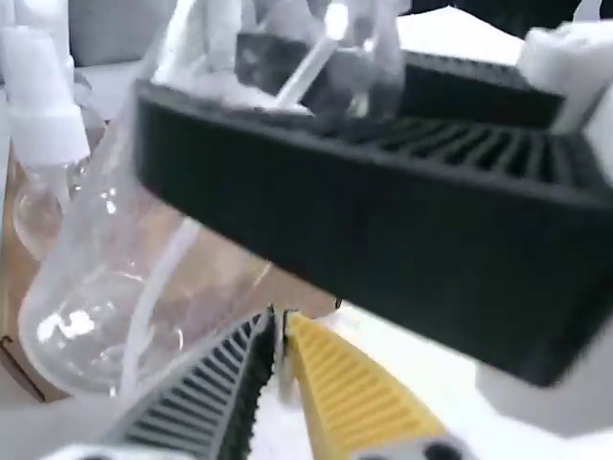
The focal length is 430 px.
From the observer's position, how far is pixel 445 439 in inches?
2.99

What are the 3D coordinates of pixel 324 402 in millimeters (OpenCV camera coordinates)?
(3, 36, 90)

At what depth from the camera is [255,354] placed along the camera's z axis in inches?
4.10

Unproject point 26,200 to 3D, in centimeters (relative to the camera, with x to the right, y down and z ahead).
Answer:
(-11.0, -1.2, 16.9)

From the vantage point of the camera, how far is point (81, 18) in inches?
15.86

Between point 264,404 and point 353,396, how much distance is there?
0.440ft

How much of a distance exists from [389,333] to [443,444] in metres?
0.183

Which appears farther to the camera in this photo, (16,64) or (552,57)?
(16,64)

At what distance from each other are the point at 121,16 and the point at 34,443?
38.1 cm

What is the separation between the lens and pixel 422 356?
0.799 ft

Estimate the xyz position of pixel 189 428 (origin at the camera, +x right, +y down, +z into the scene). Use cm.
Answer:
(-2.2, 3.7, 8.2)

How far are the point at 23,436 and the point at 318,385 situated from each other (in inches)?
6.81

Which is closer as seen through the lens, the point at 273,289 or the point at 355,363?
the point at 355,363

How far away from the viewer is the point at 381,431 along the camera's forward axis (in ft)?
0.268

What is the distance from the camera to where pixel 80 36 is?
41.5 centimetres

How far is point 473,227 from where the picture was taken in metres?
0.044

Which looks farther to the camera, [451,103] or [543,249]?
[451,103]

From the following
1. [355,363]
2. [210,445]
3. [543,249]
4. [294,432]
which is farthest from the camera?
[294,432]

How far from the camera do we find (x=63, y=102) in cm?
14.7

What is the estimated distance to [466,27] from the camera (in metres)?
0.641

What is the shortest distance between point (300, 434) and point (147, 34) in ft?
1.351

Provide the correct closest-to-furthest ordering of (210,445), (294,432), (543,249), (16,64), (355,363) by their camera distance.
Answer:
(543,249) < (210,445) < (355,363) < (16,64) < (294,432)

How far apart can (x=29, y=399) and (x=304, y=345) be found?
6.76 inches
